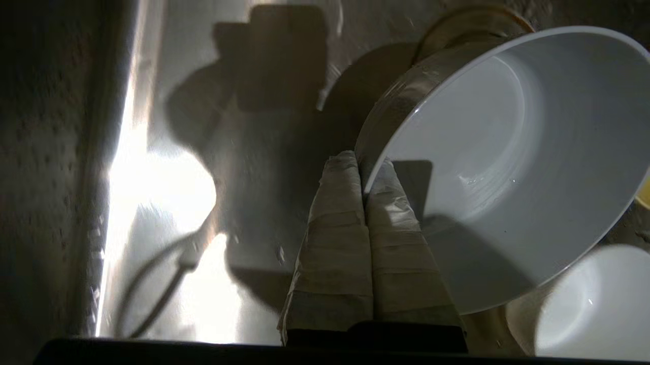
| camera depth of the point at 394,63 | 23.4 centimeters |
| the point at 277,283 range from camera | 24.5 centimeters |
| the point at 109,119 z distance from camera | 20.5 centimeters |
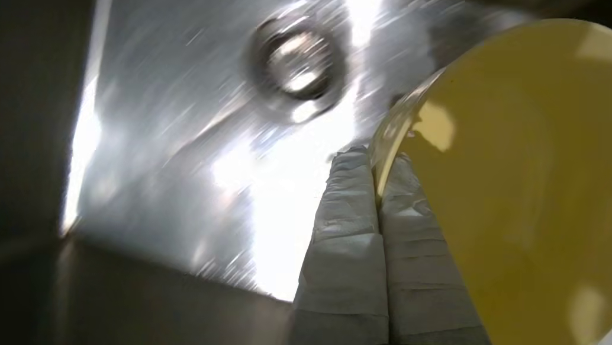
| camera depth of the sink located at 190,177 | 46.2 centimeters |
| the point at 208,149 range from camera | 45.7 centimeters |
| the point at 344,116 z distance from camera | 42.6 centimeters |
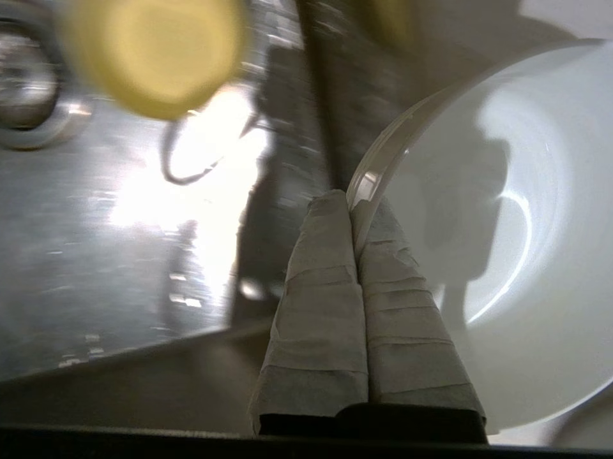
| camera depth of the point at 6,348 | 39.1 centimeters |
| the yellow bowl located at 151,55 range from camera | 33.5 centimeters |
| the point at 156,110 z distance from camera | 34.3 centimeters |
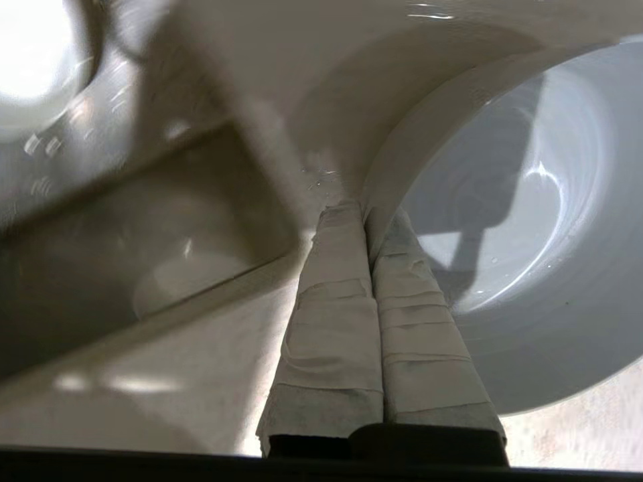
| camera depth of the point at 90,35 | 29.8 centimeters |
| the point at 72,76 range from camera | 30.9 centimeters |
| the point at 0,99 z distance from camera | 31.5 centimeters |
